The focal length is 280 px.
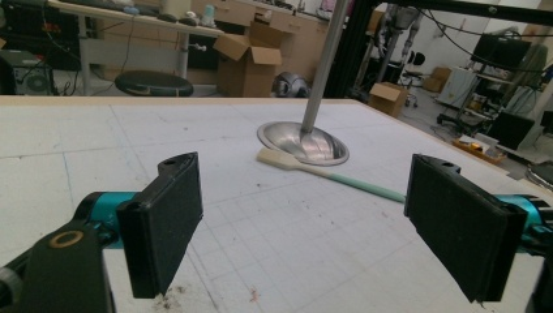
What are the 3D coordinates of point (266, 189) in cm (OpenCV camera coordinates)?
(-1.1, 3.7, 31.4)

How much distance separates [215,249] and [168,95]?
1.077 metres

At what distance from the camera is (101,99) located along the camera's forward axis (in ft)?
1.403

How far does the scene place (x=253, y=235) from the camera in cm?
24.8

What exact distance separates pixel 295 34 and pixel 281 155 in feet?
9.629

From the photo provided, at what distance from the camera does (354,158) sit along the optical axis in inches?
17.35

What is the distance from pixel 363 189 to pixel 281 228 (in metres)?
0.146

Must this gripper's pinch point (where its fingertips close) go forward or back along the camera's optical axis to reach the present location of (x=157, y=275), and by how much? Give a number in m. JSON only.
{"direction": "back", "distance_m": 0.046}

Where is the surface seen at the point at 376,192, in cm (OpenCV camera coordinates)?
(12.6, 4.6, 35.8)

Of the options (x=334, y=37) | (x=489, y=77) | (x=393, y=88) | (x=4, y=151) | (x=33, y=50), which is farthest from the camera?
(x=489, y=77)

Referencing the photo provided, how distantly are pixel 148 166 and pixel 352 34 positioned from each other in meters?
1.450

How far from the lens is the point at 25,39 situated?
79.28 inches

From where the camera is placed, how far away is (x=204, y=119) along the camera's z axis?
44.9cm

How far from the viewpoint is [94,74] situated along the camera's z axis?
191.2 centimetres

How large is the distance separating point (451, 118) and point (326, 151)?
11.557 feet

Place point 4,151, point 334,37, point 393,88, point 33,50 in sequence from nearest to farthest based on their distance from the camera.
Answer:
1. point 4,151
2. point 334,37
3. point 33,50
4. point 393,88

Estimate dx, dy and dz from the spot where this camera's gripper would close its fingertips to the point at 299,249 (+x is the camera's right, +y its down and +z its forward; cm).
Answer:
(1.0, 7.3, 13.1)

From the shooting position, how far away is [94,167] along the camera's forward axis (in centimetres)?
28.2

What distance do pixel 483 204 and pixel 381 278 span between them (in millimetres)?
196

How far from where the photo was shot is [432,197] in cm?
8.8

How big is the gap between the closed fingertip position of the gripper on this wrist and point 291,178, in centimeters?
23.6

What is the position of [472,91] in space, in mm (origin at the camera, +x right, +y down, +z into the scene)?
(2390, -785, 3424)

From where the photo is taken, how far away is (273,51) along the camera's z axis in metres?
2.301

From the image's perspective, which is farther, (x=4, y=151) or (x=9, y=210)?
(x=4, y=151)

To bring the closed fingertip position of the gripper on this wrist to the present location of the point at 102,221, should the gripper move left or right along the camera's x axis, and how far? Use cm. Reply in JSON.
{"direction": "left", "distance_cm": 5.4}

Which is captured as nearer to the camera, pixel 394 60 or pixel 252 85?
pixel 252 85

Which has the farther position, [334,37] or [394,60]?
[394,60]
